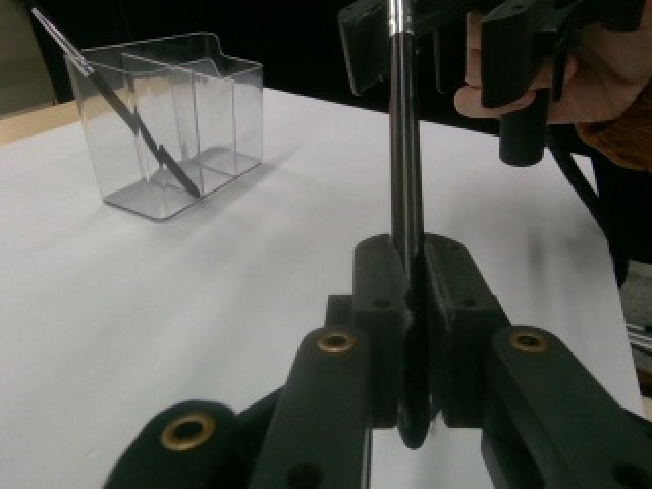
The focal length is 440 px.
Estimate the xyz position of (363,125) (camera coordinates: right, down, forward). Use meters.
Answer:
(0.045, -0.139, 0.513)

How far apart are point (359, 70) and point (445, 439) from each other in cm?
15.6

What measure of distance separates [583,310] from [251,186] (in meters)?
0.26

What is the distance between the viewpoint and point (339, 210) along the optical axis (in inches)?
13.74

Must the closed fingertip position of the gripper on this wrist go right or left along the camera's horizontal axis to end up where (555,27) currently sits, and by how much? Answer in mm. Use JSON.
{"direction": "right", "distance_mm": 50}

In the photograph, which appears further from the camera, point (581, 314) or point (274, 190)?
point (274, 190)

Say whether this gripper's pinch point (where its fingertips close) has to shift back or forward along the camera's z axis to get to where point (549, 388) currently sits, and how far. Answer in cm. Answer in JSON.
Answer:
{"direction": "back", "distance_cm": 5.6}

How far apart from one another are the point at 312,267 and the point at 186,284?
0.08 meters

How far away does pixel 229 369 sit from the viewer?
217mm

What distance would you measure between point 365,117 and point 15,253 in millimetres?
383

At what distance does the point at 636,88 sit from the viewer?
0.800 ft

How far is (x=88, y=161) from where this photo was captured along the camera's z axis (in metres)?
0.39

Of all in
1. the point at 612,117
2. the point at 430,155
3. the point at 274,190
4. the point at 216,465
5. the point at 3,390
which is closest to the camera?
the point at 216,465

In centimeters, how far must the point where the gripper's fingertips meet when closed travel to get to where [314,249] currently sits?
19.4

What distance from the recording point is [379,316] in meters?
0.08

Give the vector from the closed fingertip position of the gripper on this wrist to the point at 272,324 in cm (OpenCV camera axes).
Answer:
(-4.9, 3.6, 13.1)

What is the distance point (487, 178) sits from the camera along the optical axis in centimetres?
42.1

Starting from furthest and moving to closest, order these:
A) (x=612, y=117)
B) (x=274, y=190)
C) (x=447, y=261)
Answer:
(x=274, y=190) → (x=612, y=117) → (x=447, y=261)

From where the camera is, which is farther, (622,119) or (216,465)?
(622,119)

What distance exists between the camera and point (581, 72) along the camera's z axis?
0.793 ft

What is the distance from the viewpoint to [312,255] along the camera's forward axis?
29.8 cm

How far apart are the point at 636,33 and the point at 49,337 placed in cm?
32.9

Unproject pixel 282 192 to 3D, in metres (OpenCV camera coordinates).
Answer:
(-0.035, -0.043, 0.367)

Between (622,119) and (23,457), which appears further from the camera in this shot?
(622,119)

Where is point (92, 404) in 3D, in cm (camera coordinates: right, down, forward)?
(-9.9, 6.9, 19.8)

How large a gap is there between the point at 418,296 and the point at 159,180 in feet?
0.84

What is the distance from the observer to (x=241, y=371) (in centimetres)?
21.6
